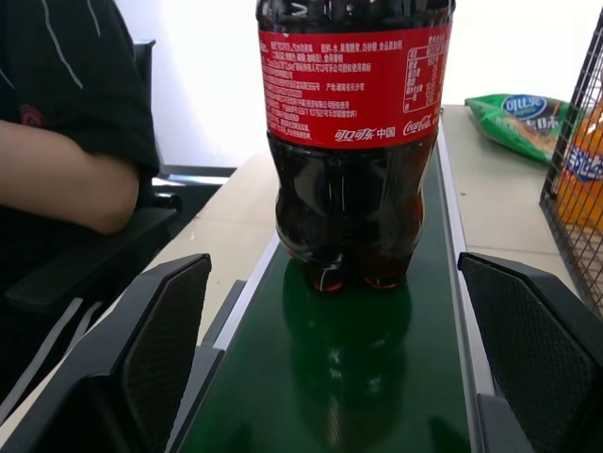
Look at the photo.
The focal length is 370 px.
Q1. distance the surface at column 484, row 435 and the surface at column 24, row 157
A1. 45.5 cm

Q2. depth from camera for the surface at column 484, row 435
A2. 10.1 cm

Q3. Depth of the surface at column 341, row 324 from the viewer?
A3. 14.1 cm

Q4. Need depth of the surface at column 59, row 118 from the camera.
A4. 40.1 cm

Q5. Depth check: is the surface at column 337, row 77 in front of the surface at column 85, row 119 from the camera's point of view?
A5. yes

